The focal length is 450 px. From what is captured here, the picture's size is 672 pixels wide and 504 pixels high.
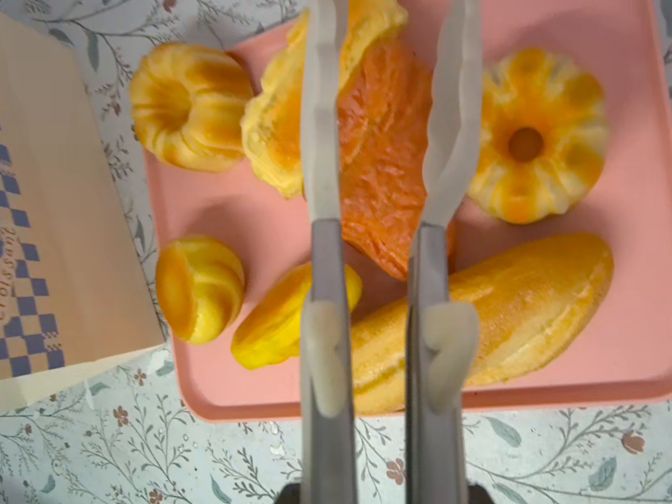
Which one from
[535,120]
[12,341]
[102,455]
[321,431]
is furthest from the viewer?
[102,455]

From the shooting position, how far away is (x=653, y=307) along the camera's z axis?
233 mm

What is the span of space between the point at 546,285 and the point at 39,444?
0.534 meters

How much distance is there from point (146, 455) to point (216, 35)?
353 mm

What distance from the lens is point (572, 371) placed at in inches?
10.01

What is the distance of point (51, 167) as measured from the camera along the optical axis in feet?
1.224

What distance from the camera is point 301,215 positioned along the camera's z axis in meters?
0.341

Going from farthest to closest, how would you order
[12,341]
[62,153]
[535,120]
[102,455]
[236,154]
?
[102,455] > [62,153] > [236,154] > [12,341] > [535,120]

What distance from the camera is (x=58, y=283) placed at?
0.338 metres

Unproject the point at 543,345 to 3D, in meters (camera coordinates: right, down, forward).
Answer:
(0.111, 0.047, 0.225)

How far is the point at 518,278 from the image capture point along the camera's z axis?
218mm

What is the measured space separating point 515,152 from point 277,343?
179 millimetres

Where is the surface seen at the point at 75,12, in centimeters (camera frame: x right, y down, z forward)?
(-24.3, -21.3, 45.6)

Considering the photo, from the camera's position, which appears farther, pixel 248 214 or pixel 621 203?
pixel 248 214

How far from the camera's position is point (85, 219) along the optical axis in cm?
38.4

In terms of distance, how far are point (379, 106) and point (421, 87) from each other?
0.025 m

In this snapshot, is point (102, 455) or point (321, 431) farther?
point (102, 455)

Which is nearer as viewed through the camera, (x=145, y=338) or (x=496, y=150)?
(x=496, y=150)

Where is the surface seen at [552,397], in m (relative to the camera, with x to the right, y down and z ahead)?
(0.132, 0.083, 0.256)

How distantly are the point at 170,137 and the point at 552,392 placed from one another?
0.303 m

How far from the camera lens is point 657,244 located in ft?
0.758

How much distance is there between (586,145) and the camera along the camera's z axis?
210 mm

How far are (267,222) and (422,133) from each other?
0.155 metres
